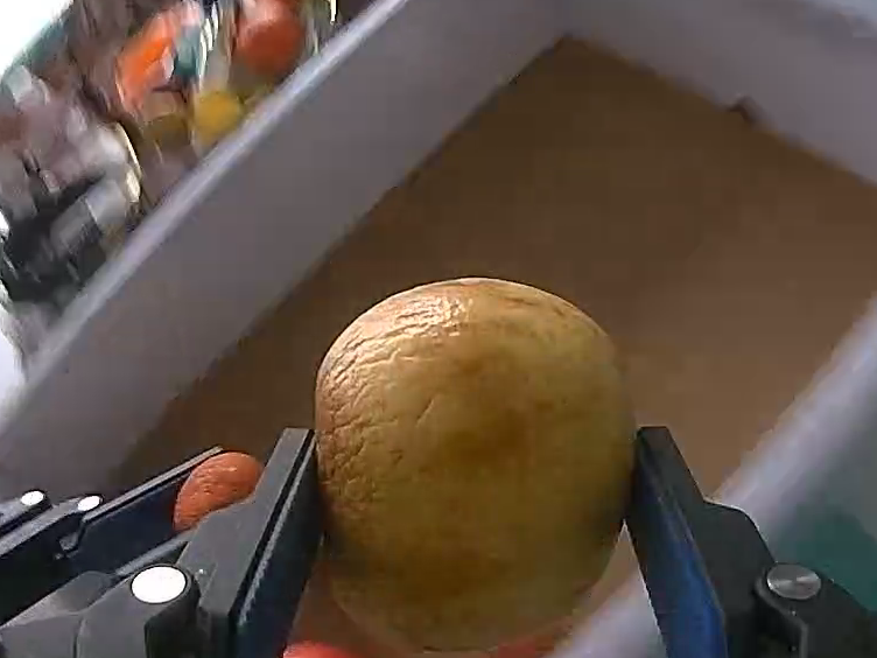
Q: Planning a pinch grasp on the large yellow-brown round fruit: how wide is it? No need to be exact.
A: 46 mm
